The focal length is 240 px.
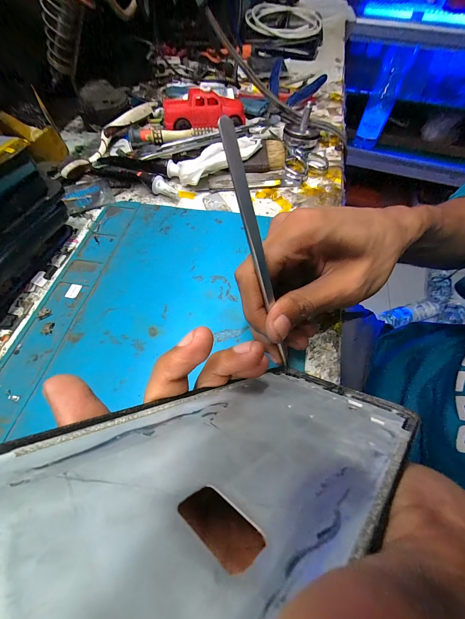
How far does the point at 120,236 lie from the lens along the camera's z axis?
0.22 m

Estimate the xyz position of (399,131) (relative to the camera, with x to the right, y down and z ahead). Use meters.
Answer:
(0.626, -0.671, 0.914)

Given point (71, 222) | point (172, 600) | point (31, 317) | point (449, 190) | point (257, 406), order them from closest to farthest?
point (172, 600)
point (257, 406)
point (31, 317)
point (71, 222)
point (449, 190)

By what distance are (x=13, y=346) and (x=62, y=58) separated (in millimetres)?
301

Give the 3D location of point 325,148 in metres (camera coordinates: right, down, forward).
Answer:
(0.108, -0.188, 0.283)

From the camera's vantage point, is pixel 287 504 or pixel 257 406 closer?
pixel 287 504

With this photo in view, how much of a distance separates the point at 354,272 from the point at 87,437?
0.466 feet

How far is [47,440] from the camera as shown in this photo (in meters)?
0.07

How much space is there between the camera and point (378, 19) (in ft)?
2.17

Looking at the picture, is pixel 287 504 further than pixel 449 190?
No

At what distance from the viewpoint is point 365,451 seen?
0.257 feet

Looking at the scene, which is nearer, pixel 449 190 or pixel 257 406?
pixel 257 406

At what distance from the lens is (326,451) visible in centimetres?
7.6

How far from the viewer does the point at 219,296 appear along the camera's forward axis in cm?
18.5

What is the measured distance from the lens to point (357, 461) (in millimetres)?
73

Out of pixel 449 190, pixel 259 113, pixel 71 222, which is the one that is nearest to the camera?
pixel 71 222

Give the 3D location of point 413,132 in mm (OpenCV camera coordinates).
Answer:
(681, -666, 913)

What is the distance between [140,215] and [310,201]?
164mm

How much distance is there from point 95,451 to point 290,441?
5.7 centimetres

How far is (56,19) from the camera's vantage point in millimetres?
228

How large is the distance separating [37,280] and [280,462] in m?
0.22

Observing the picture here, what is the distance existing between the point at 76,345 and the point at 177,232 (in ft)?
0.40

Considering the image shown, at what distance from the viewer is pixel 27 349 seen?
0.17 meters
